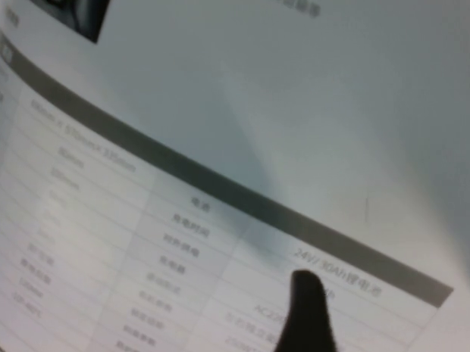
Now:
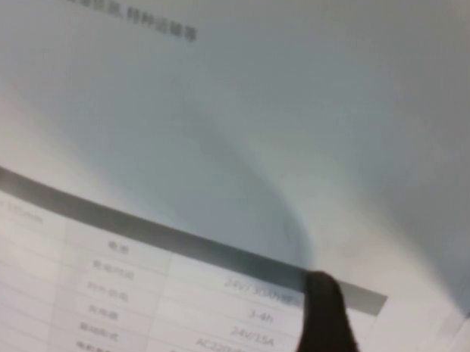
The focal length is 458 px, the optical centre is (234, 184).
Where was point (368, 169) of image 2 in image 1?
[457, 161]
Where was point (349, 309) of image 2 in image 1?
[410, 297]
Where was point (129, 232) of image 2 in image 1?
[214, 191]
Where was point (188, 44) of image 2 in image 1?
[310, 19]
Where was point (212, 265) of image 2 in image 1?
[286, 234]
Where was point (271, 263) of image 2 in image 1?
[344, 239]
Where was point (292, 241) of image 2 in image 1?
[369, 221]
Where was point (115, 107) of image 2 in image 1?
[227, 72]
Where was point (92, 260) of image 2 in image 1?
[173, 213]
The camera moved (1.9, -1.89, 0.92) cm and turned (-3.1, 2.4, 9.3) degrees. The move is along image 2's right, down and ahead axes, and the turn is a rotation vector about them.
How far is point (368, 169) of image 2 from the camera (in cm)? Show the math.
Same point in image 1: (457, 161)
Lens distortion: small
With the camera's turn undone = (457, 161) rotated by (3.1, -2.4, -9.3) degrees = (427, 103)
Disparity in y = 103 − 169 = -66 px
Pixels from centre = 103 − 184 = -81 px
Depth = (focal length × move down − pixels from centre × move ahead) / disparity = (458 × (-1.89) − (-81) × 0.92) / (-66) = (-865.62 − (-74.52)) / (-66) = -791.1 / (-66) = 12.0 cm
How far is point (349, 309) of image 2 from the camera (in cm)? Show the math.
Same point in image 1: (410, 297)
Lens distortion: small
With the camera's turn undone = (410, 297) rotated by (3.1, -2.4, -9.3) degrees = (400, 242)
Disparity in y = 242 − 309 = -67 px
Pixels from centre = 242 − 184 = 58 px
Depth = (focal length × move down − pixels from centre × move ahead) / disparity = (458 × (-1.89) − 58 × 0.92) / (-67) = (-865.62 − 53.36) / (-67) = -918.98 / (-67) = 13.7 cm
